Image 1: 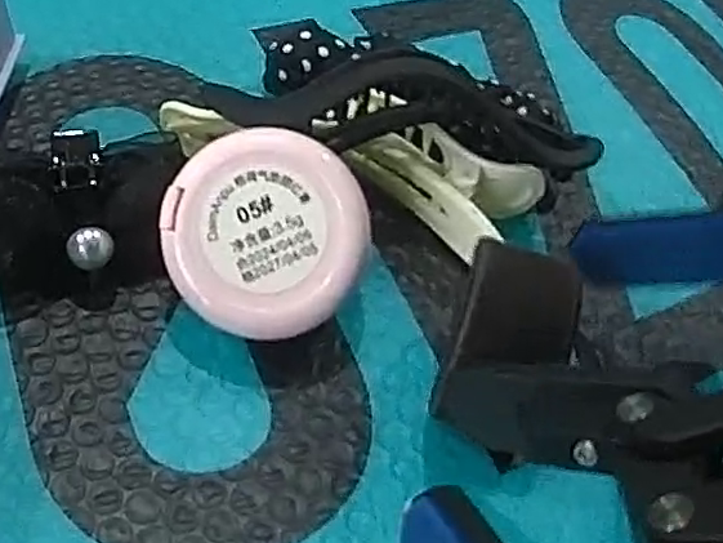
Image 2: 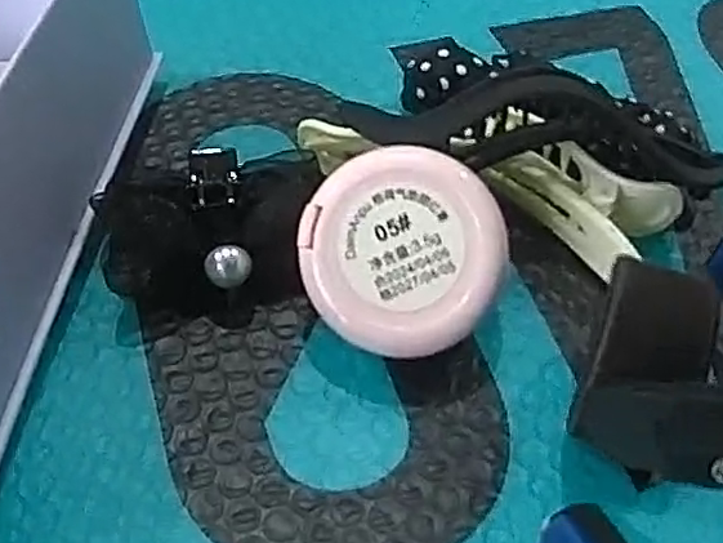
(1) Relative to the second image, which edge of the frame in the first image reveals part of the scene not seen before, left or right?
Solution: Right.
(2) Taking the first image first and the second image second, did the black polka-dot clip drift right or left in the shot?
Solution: Right.
